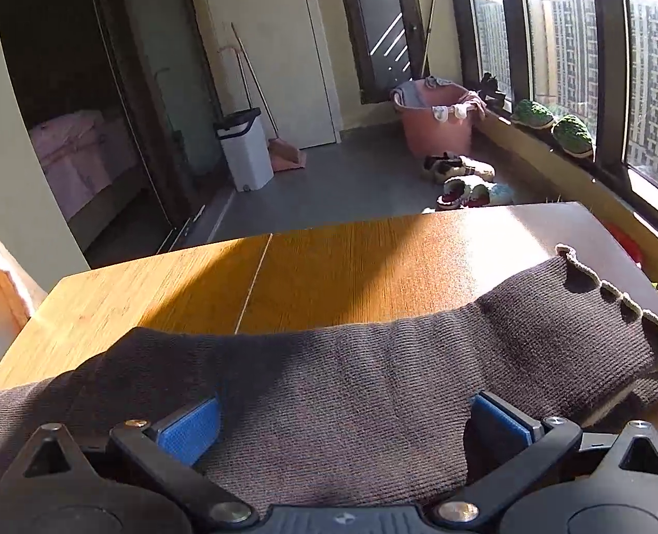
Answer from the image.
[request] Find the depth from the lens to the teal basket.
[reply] This image doesn't seem to have a teal basket in it.
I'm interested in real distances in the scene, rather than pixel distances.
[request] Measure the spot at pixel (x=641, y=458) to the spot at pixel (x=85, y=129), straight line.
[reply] As the crow flies, the spot at pixel (x=641, y=458) to the spot at pixel (x=85, y=129) is 202.1 cm.
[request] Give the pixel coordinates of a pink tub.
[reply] (x=436, y=122)
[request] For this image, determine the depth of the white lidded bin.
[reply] The photo places the white lidded bin at a depth of 178.1 cm.
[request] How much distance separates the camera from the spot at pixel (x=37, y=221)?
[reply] In this image, the depth of the spot at pixel (x=37, y=221) is roughly 58.5 cm.
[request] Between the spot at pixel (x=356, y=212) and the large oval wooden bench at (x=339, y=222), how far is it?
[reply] This image doesn't seem to have a large oval wooden bench in it.
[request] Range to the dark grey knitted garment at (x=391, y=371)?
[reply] Relative to the camera, the dark grey knitted garment at (x=391, y=371) sits at a depth of 19.6 cm.
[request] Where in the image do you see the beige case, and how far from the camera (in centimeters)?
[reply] There isn't a beige case in this view.
